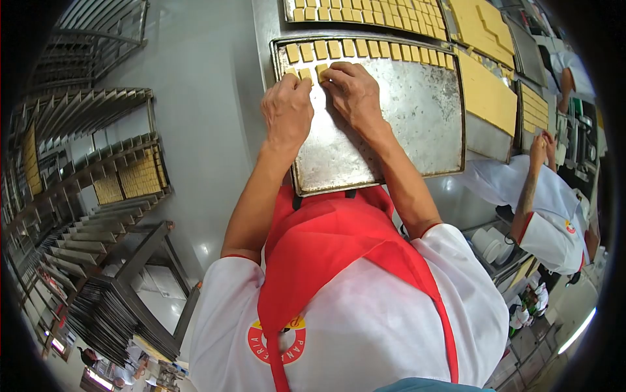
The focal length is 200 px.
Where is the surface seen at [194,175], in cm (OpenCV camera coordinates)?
(-81.0, -19.7, 128.3)

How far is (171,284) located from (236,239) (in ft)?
5.346

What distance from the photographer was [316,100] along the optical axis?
0.353 m

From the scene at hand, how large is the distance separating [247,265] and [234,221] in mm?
95

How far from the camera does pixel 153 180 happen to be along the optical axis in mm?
1021

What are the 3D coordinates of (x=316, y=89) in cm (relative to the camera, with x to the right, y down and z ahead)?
(2.0, -21.8, 34.3)

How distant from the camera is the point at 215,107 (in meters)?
1.123

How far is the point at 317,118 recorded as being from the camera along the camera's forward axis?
36.6 cm

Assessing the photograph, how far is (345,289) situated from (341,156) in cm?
27.0

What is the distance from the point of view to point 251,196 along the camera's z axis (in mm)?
341

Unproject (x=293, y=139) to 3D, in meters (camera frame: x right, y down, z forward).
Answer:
(-0.020, -0.100, 0.310)

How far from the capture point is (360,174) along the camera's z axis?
41.5 cm

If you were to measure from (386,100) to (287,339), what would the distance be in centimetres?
44.7

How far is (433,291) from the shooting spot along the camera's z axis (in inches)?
7.69

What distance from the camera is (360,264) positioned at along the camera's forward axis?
0.860 ft

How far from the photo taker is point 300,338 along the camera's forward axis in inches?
6.81

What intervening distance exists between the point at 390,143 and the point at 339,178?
0.136m
